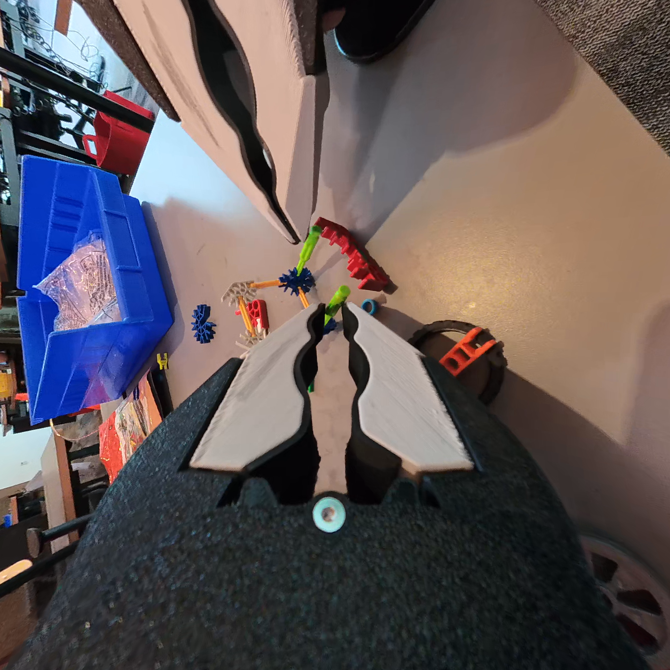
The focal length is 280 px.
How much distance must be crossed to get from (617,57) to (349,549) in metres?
0.862

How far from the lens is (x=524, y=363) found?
11.6 centimetres

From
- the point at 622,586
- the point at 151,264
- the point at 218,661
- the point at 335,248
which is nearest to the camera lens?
the point at 218,661

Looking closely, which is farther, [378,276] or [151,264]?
[151,264]

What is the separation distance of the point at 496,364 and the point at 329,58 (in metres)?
0.200

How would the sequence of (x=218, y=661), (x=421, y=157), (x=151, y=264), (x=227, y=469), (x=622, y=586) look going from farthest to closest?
(x=151, y=264)
(x=421, y=157)
(x=622, y=586)
(x=227, y=469)
(x=218, y=661)

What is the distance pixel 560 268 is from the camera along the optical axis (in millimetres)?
107

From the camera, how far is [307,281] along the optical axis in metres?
0.179

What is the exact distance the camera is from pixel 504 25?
0.375ft

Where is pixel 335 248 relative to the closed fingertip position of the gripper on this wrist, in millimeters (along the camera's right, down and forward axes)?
(0, -38, 22)

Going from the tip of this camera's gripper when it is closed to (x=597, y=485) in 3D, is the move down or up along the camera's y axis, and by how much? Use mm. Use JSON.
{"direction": "down", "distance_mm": 71}

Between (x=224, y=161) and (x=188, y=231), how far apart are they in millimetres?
207

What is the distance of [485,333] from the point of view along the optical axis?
4.74 inches

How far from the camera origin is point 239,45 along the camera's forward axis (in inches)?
3.54

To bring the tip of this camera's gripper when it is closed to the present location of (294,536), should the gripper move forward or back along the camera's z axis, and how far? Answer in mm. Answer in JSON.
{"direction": "back", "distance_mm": 103}

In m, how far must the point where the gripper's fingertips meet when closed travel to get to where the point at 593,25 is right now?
0.822

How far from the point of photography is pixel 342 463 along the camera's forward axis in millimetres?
178

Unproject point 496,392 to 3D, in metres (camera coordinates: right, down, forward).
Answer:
(0.068, 0.024, 0.119)

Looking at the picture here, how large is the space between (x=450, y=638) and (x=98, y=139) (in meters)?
3.117

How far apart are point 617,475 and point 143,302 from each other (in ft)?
1.188

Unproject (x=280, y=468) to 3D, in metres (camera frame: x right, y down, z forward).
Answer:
(-0.013, 0.032, 0.068)

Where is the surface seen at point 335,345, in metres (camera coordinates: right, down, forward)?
(0.000, 0.007, 0.177)

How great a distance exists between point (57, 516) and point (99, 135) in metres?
2.509

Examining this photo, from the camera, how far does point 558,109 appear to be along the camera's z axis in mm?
105

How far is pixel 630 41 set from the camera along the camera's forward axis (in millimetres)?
496

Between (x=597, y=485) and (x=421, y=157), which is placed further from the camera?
(x=421, y=157)

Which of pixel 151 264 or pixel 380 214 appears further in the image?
pixel 151 264
